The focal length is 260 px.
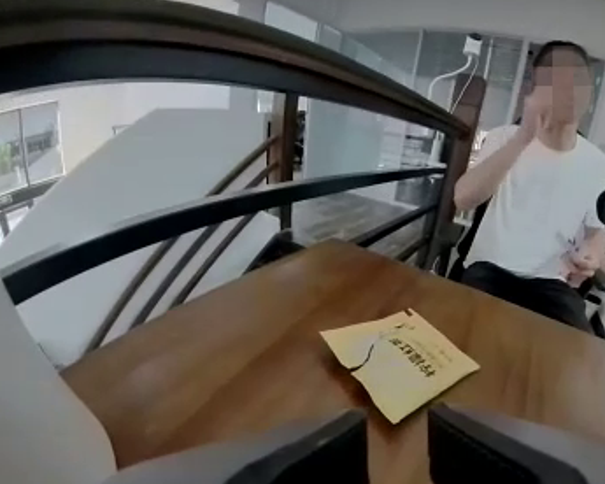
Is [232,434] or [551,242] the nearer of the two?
[232,434]

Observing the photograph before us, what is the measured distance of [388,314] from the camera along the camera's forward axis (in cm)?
24.3

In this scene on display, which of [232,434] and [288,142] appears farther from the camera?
[288,142]

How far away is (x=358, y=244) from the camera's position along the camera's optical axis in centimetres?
68.6

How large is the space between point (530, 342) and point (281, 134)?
2257 millimetres

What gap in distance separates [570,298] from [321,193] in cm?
76.5

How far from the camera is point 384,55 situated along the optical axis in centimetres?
329.9

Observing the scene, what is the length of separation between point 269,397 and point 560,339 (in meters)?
0.292

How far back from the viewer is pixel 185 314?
255mm

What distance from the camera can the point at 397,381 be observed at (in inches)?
6.13

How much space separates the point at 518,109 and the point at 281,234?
9.834 ft

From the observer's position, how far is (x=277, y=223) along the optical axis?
2.520 meters

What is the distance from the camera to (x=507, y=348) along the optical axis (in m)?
0.180

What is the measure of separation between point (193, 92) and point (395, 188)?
9.232 ft

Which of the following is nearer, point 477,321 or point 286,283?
point 477,321

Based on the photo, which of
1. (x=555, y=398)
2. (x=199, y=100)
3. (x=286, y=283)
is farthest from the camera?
(x=199, y=100)

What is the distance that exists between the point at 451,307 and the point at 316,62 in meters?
0.395

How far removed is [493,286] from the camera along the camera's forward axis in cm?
66.2

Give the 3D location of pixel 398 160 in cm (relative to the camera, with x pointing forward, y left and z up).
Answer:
(347.7, -128.4, 117.8)

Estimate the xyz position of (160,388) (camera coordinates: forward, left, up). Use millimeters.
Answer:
(177, 109, -100)

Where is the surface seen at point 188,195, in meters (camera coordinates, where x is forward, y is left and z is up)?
(1.943, 0.812, 0.330)

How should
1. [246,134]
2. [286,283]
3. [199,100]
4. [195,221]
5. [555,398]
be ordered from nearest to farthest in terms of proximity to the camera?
[555,398] < [286,283] < [195,221] < [246,134] < [199,100]

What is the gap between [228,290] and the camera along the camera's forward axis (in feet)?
0.955
